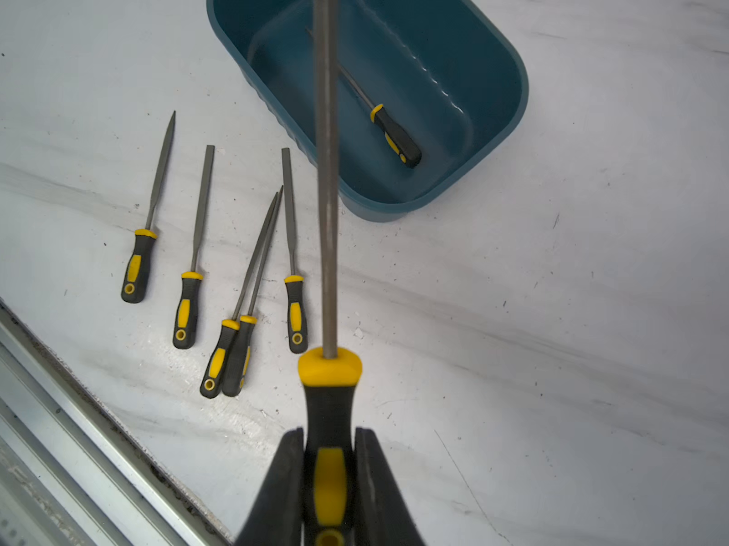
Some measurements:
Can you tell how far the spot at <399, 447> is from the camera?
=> Approximately 25.6 centimetres.
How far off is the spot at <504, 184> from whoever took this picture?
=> I'd estimate 29.9 centimetres.
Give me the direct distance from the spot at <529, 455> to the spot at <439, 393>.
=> About 8.4 centimetres apart.
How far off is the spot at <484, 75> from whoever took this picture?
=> 27.6 centimetres, roughly.
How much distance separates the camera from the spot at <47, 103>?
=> Maybe 27.0 centimetres.
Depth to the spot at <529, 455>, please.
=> It's roughly 26.5 centimetres from the lens.
